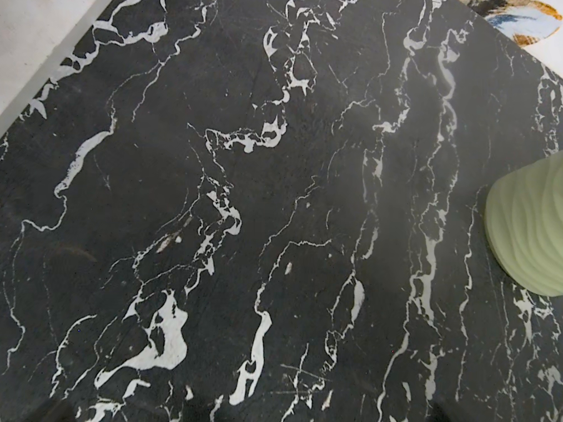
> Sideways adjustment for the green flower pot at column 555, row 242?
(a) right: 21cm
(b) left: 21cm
a
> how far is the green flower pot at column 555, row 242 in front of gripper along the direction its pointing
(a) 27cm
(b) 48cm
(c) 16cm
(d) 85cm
c
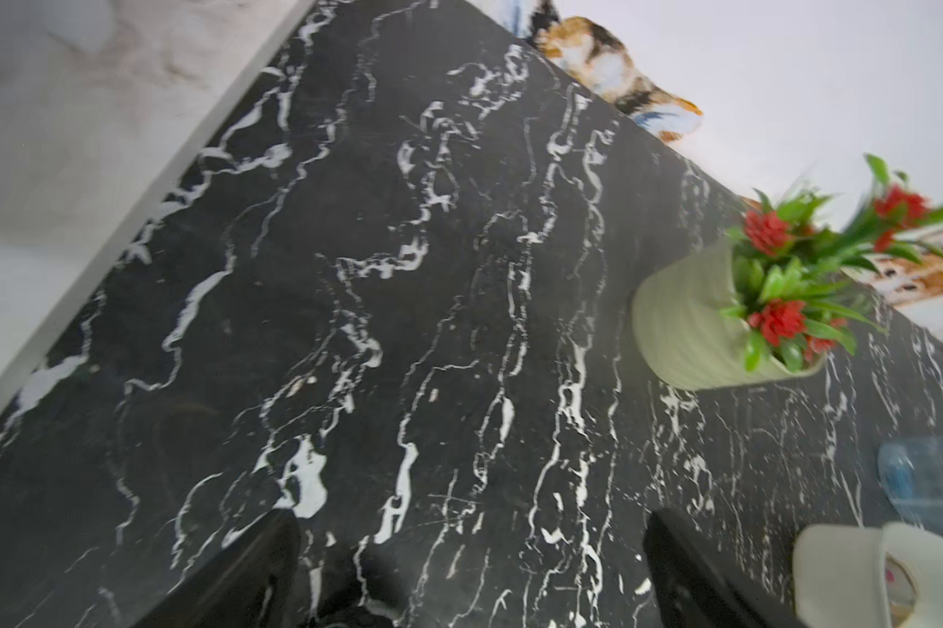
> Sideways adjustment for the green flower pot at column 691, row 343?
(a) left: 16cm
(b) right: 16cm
b
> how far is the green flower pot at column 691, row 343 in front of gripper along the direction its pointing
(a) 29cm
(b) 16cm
b
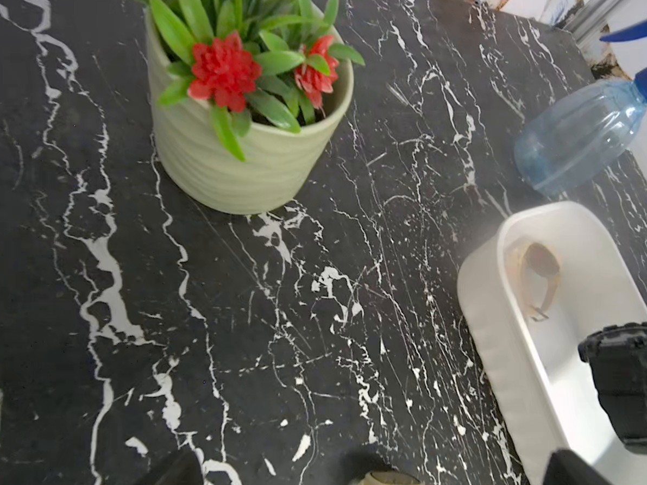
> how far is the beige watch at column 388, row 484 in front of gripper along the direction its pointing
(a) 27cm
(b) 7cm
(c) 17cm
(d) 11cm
b
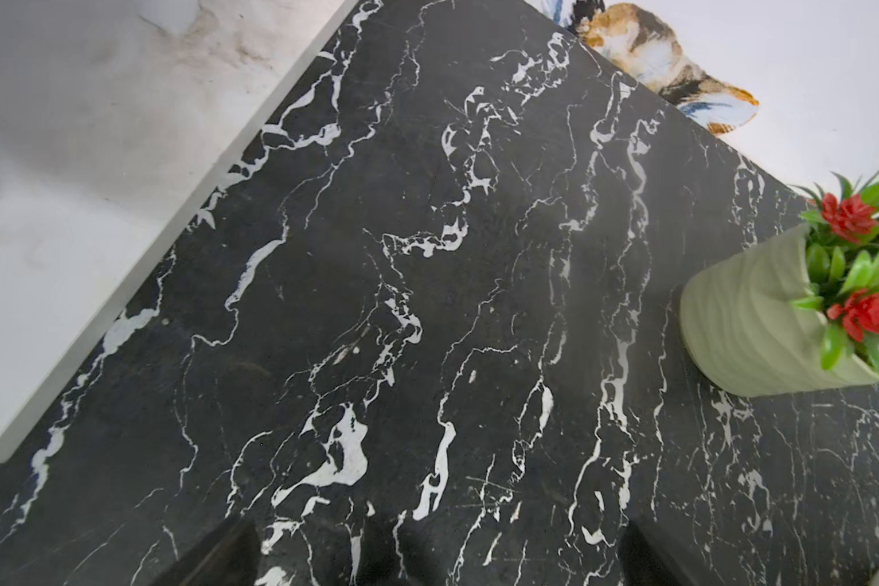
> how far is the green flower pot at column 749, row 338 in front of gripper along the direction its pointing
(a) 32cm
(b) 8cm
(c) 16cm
c
